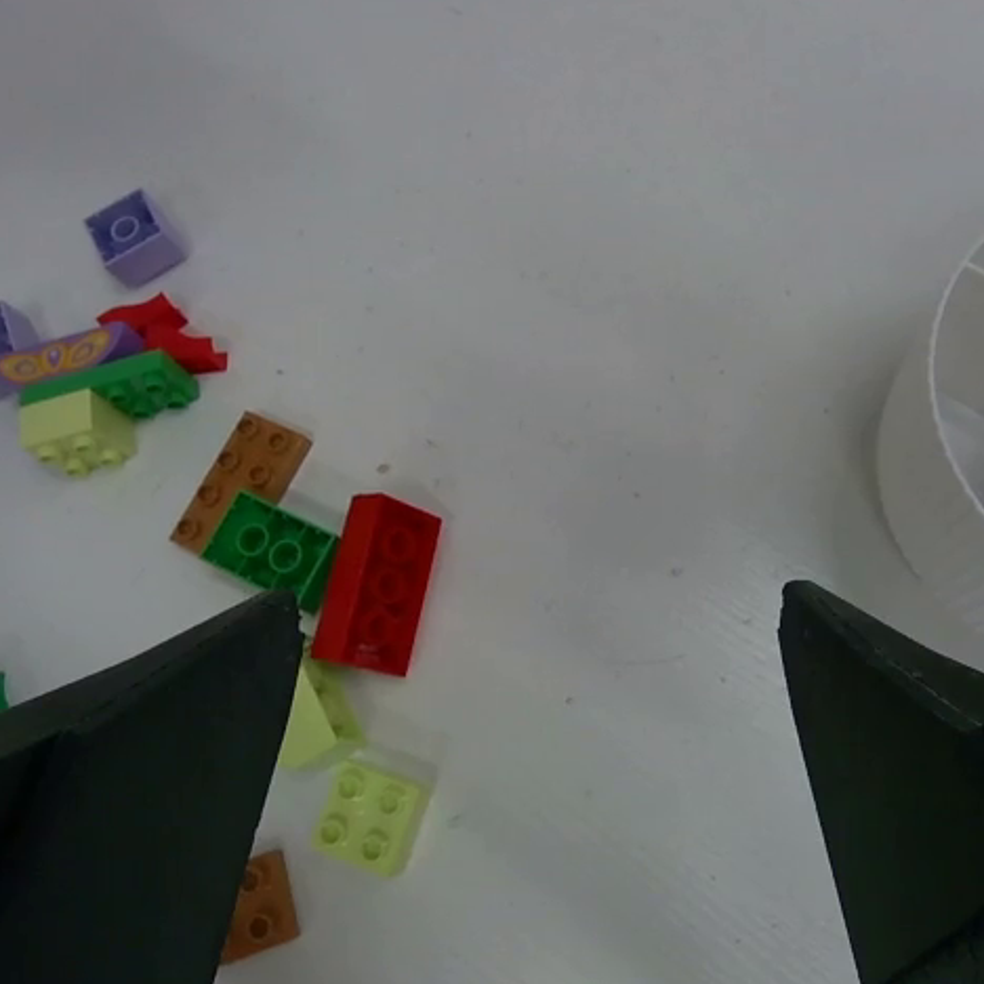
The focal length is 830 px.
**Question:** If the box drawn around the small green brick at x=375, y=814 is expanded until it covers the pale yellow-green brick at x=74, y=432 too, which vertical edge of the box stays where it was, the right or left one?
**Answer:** Right.

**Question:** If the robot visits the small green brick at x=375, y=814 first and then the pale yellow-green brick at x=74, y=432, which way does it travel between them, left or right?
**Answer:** Left.

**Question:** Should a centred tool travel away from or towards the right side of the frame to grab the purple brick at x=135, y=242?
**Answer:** Away from.

